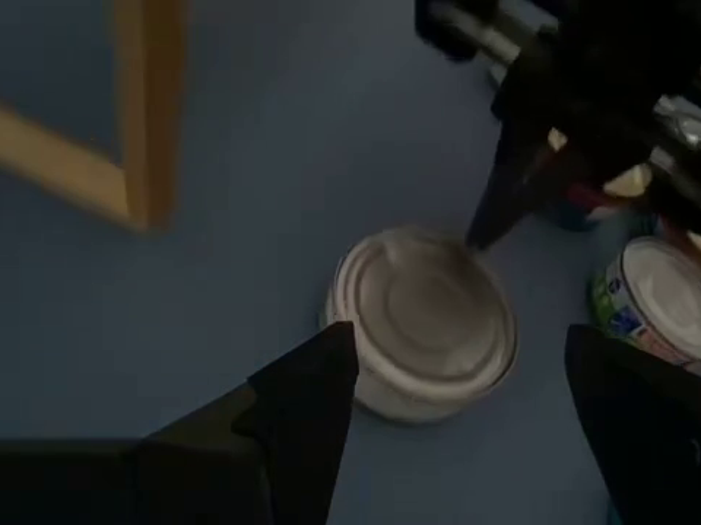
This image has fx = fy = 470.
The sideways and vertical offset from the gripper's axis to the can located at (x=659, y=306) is 124 millimetres right and 56 millimetres down.
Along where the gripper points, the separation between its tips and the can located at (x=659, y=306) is 145 millimetres.
